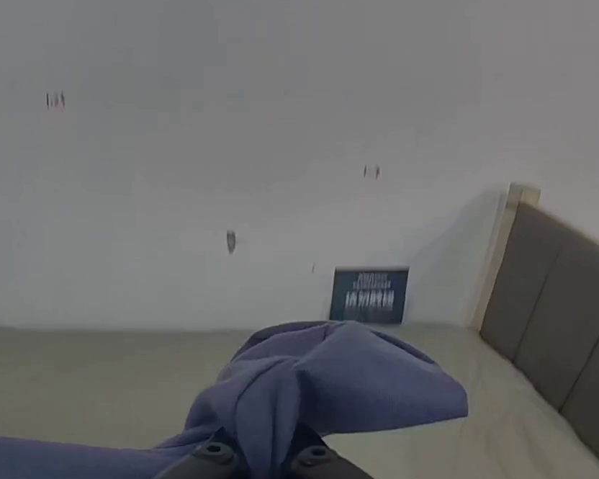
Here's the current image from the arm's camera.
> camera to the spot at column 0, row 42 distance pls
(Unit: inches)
21.9 inches
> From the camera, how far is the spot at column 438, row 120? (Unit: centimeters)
77.3 centimeters
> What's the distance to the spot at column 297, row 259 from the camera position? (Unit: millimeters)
834 millimeters
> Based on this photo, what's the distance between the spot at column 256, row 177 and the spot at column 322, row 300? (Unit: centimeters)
30.6 centimeters
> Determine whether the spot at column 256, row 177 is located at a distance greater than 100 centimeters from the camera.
no
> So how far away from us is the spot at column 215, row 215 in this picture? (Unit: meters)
0.766 meters
